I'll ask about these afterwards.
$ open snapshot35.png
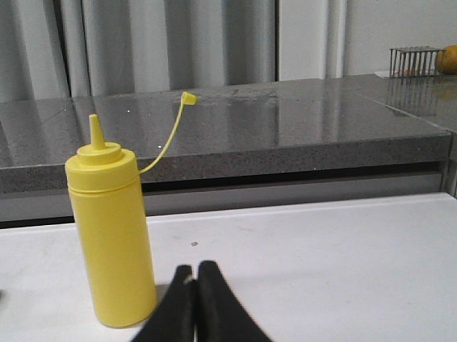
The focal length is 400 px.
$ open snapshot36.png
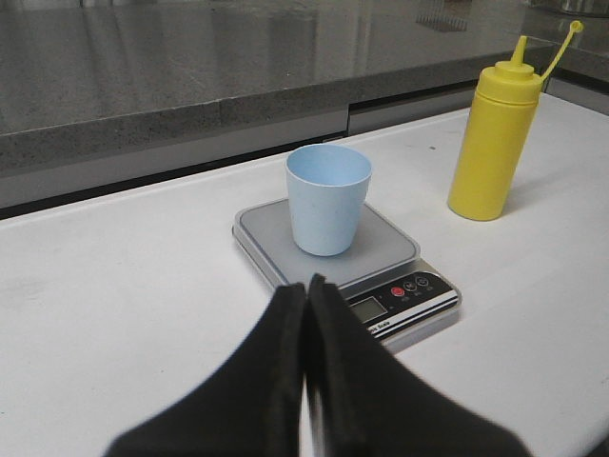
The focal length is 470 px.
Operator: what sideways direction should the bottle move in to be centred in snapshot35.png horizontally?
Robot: Right
